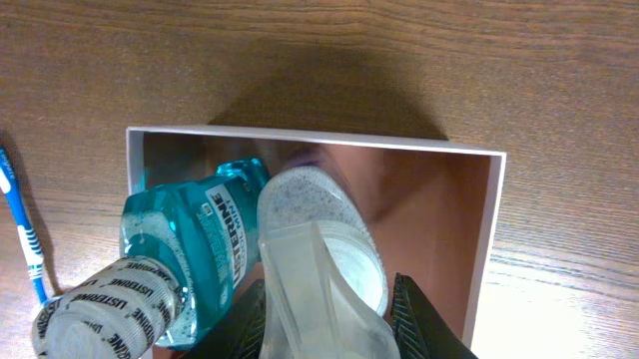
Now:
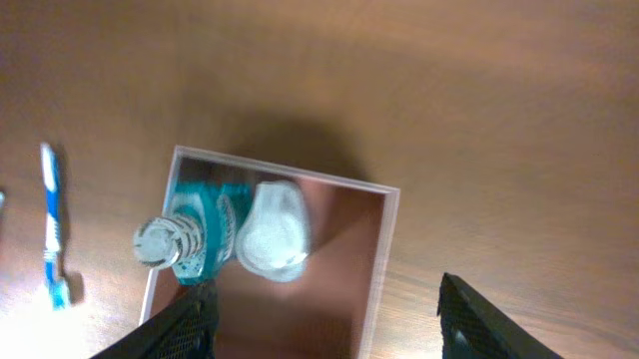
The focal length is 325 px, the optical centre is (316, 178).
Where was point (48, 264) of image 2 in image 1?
[36, 281]
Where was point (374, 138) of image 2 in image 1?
[439, 60]
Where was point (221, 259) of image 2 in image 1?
[227, 299]
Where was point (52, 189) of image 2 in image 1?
[9, 190]
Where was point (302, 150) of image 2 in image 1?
[329, 94]
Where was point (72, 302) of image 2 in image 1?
hidden
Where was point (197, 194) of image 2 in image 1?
[160, 217]
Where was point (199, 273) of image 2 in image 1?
[191, 337]
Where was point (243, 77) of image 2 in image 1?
out of view
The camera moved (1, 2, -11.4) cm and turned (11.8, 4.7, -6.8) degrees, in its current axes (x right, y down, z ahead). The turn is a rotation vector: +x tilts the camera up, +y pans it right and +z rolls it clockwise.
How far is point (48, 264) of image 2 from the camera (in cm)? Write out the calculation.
Match in image 1: (36, 281)
Lens distortion: small
Without the rotation = (36, 281) rotated by (-11.8, -4.7, 6.8) degrees = (-59, 330)
Shift in x = -59 - 48 = -107 px
Pixels from centre = -59 - 316 = -375 px
Depth = (focal length × move right - pixels from centre × move ahead) / shift = (325 × 1 - (-375) × (-11.4)) / (-107) = (325 - 4275) / (-107) = -3950 / (-107) = 36.9 cm
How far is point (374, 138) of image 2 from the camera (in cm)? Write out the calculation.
Match in image 1: (439, 60)
Lens distortion: small
Without the rotation = (439, 60) rotated by (-11.8, -4.7, 6.8) degrees = (413, 146)
Shift in x = 413 - 374 = 39 px
Pixels from centre = 413 - 316 = 97 px
Depth = (focal length × move right - pixels from centre × move ahead) / shift = (325 × 1 - 97 × (-11.4)) / 39 = (325 - (-1105.8)) / 39 = 1430.8 / 39 = 36.7 cm
